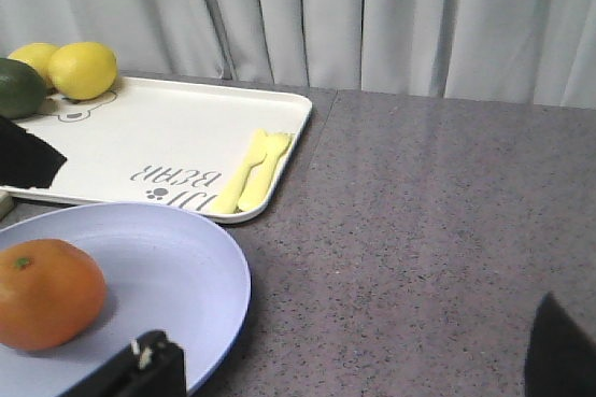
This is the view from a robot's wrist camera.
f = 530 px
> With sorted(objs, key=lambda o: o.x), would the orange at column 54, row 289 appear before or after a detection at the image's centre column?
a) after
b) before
b
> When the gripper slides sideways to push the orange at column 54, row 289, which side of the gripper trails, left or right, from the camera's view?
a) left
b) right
b
